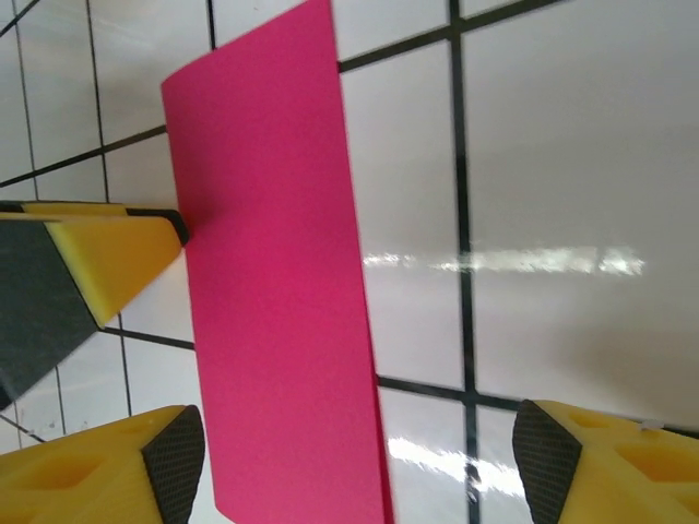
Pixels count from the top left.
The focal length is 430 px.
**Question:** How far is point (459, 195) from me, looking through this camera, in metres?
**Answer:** Roughly 0.117 metres from the viewpoint.

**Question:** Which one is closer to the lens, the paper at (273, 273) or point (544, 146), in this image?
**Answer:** Looks like point (544, 146).

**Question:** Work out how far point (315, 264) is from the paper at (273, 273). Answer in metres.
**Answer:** About 0.021 metres, straight-line.

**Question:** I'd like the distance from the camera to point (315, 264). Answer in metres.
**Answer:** 0.149 metres, roughly.

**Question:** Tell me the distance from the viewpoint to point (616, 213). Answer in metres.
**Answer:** Roughly 0.096 metres.

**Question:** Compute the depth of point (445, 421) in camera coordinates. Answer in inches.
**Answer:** 5.0 inches or so.

